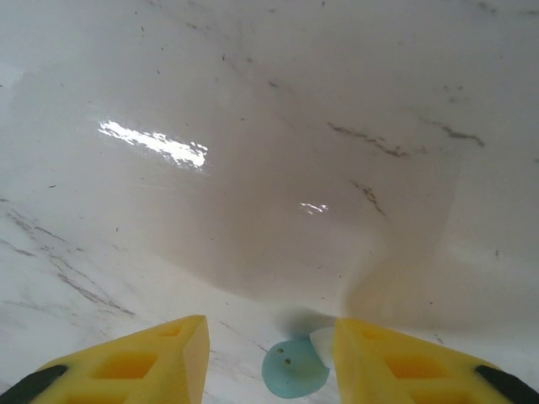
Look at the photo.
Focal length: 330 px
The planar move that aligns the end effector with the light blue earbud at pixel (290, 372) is six millimetres right and thirteen millimetres down.
